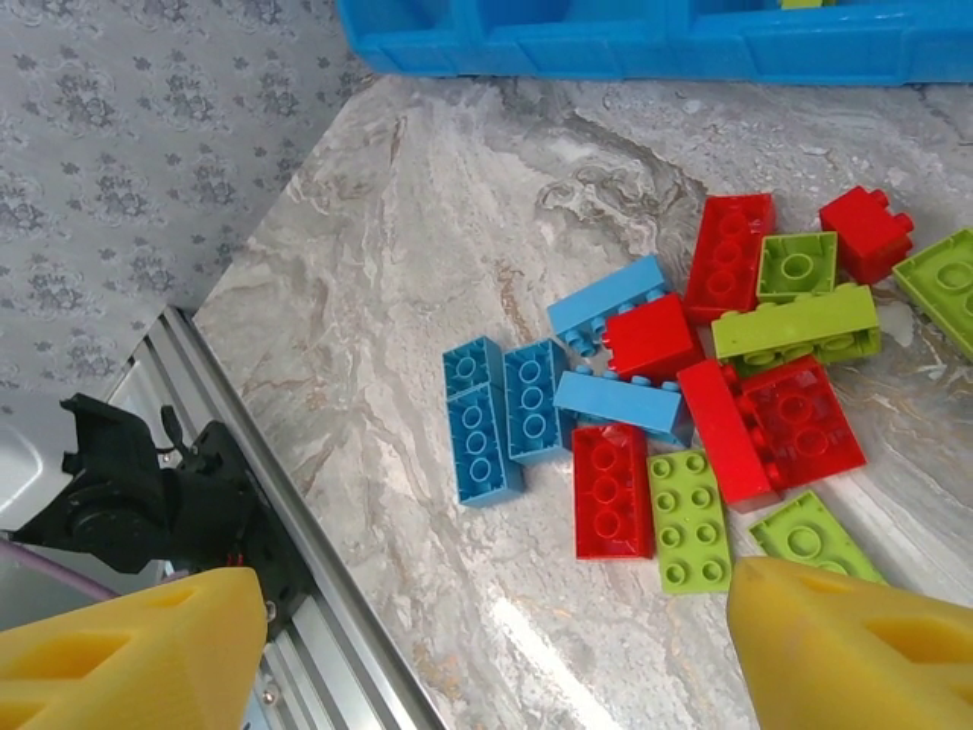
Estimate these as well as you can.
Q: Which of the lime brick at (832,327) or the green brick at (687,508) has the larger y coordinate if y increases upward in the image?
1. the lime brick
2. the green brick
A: 1. the lime brick
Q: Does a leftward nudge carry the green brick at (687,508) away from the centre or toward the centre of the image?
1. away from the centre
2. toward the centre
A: 2. toward the centre
